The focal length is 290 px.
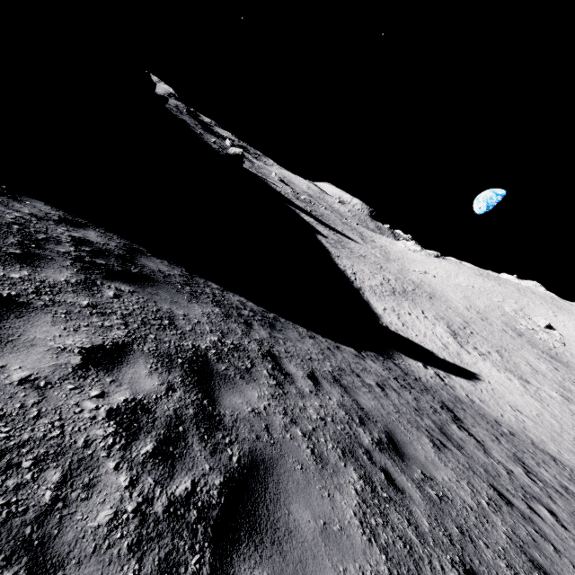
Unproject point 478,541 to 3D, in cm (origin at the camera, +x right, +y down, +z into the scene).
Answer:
(269, 358, 405)

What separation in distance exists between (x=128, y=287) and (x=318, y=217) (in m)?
69.4

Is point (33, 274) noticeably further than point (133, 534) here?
Yes

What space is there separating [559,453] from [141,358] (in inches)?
828

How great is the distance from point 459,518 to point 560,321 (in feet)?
220

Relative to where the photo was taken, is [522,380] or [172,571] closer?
[172,571]

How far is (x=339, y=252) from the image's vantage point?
148 feet

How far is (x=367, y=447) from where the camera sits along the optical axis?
4660 millimetres

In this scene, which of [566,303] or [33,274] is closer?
[33,274]

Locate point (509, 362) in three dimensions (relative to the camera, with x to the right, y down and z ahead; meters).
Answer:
(23.13, 7.80, 29.91)

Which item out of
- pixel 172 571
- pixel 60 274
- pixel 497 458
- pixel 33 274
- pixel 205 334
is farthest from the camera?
pixel 497 458

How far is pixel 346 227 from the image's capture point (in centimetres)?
7800

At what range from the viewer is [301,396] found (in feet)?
16.2

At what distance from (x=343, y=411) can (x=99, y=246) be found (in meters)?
5.61

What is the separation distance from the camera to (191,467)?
2.37m

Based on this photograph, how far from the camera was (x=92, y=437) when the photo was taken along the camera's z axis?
6.95 ft

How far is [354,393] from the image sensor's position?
6.92 metres

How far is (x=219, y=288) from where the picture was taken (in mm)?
8242

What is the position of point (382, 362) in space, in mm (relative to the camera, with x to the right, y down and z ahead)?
(4675, 3700, 14180)

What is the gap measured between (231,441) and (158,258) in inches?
217

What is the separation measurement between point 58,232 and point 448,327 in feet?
122

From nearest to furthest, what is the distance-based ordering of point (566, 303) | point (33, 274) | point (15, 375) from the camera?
point (15, 375) → point (33, 274) → point (566, 303)

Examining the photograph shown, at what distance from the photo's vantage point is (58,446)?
1.94 metres
